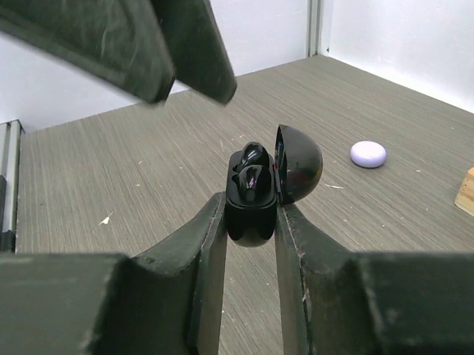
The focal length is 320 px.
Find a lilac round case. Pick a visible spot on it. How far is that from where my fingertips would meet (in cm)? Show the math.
Where the fingertips would meet: pixel (251, 200), depth ≈ 14.9 cm
Lilac round case: pixel (369, 155), depth ≈ 44.3 cm
Ahead = object depth − fingertip depth = 44.3 − 14.9 = 29.4 cm
Right of the fingertips ≈ 15.8 cm
Down from the fingertips ≈ -2.7 cm
Straight-line distance = √(ahead² + right² + down²) = √(29.4² + 15.8² + (-2.7)²) = 33.5 cm
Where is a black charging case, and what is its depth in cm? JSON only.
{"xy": [250, 199], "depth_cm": 12.0}
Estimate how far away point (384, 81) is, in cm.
68.6
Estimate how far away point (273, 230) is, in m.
0.13
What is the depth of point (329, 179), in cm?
43.7
